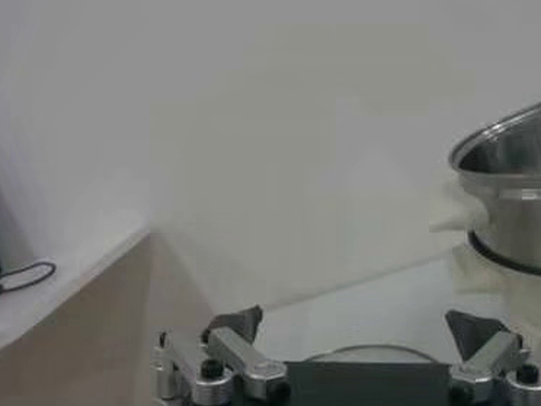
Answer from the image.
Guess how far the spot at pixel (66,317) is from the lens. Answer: ~0.890 m
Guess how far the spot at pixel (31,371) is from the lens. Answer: ~0.935 m
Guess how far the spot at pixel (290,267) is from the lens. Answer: ~0.790 m
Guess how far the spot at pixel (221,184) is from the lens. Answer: ~0.777 m
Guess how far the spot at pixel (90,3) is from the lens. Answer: ~0.747 m
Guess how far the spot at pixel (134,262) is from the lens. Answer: ~0.840 m
